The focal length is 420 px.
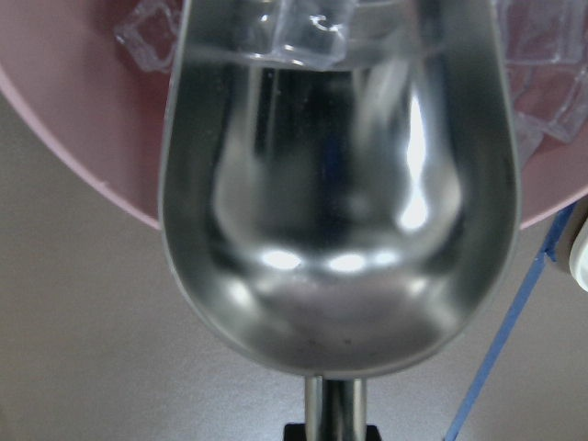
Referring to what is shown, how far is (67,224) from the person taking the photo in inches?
8.83

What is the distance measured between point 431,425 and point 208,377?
0.617ft

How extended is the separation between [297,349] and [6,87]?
3.88 inches

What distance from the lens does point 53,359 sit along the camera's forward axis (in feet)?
0.874

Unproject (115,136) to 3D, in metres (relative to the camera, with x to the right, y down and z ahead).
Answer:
(-0.055, -0.025, 0.129)

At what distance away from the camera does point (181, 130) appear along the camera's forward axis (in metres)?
0.123

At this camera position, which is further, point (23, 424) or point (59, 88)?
point (23, 424)

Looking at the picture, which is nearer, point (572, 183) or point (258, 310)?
point (258, 310)

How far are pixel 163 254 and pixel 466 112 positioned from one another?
17.7 centimetres

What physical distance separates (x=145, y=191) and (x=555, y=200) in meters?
0.138

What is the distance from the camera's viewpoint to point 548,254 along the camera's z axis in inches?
10.70

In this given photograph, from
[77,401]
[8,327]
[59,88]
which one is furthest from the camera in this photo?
[77,401]

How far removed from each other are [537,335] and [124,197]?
0.304 m

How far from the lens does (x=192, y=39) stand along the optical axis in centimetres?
12.4

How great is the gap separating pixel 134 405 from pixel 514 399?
29.1cm

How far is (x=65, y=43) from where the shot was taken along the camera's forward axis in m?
0.121

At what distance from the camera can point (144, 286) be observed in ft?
0.815

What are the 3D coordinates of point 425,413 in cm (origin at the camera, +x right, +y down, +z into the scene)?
(10.3, 15.4, 33.5)

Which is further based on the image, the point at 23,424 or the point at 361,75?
the point at 23,424

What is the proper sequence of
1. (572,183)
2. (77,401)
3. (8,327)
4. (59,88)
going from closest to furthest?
(59,88) → (572,183) → (8,327) → (77,401)

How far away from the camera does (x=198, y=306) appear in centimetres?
12.0

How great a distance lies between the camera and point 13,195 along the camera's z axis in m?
0.213

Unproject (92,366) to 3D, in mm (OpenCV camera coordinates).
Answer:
(-130, 95, 273)
